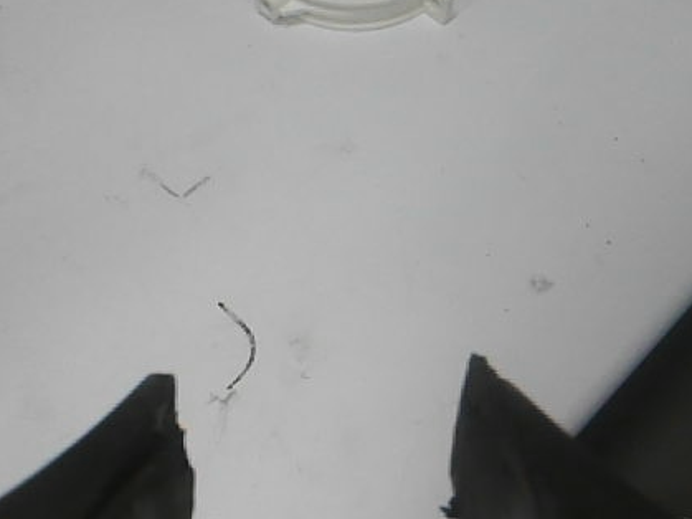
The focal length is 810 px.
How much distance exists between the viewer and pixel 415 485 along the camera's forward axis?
337 mm

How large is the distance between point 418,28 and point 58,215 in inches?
8.63

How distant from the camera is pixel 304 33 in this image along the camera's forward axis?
1.482ft

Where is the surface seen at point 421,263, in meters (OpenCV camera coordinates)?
(0.036, 0.002, 0.385)

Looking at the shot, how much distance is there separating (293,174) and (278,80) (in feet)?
0.202

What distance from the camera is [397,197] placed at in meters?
0.402

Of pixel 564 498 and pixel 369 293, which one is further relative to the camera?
pixel 369 293

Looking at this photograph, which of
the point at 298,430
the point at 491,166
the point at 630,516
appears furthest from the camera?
the point at 491,166

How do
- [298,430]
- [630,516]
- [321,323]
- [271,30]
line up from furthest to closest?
1. [271,30]
2. [321,323]
3. [298,430]
4. [630,516]

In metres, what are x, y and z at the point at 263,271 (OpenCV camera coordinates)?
(-0.039, 0.006, 0.382)

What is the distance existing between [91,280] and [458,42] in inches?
9.23

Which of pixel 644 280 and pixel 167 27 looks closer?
pixel 644 280

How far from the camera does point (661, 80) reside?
43.8 centimetres

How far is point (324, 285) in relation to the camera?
1.245ft

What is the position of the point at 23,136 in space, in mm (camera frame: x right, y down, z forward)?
(-167, -64, 417)

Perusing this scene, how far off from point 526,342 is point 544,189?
0.084 meters

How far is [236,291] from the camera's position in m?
0.377

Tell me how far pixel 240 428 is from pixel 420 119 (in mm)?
185

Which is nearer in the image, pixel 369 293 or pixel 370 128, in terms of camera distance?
pixel 369 293

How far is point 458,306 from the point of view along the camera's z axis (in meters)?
0.375

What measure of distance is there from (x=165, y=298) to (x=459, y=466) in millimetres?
275

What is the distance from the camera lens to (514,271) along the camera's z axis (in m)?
0.384

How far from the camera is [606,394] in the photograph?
1.170 feet
